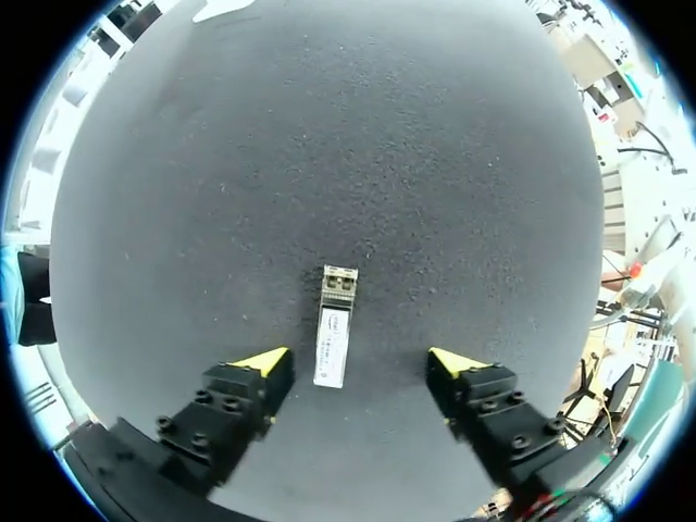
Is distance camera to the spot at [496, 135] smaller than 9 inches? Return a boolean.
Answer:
true
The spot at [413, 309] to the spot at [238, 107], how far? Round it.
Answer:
6 inches
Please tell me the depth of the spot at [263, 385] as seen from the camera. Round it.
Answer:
3 inches
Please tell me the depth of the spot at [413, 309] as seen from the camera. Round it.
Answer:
4 inches
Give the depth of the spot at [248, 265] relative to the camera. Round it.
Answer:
4 inches
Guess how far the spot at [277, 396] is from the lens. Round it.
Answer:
3 inches
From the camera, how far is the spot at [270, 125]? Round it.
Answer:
4 inches
